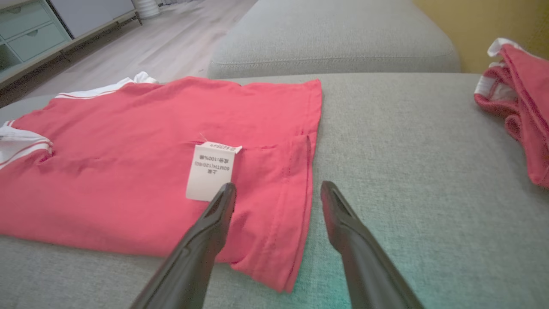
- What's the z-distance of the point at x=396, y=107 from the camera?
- roughly 21.2 cm
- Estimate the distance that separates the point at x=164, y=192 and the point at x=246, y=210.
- roughly 6.8 cm
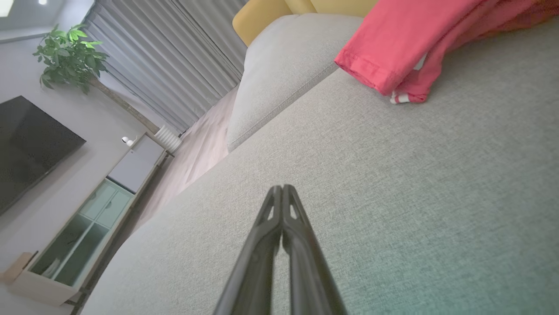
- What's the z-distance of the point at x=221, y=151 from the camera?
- roughly 181.0 cm
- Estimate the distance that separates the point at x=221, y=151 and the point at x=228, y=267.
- roughly 167.7 cm
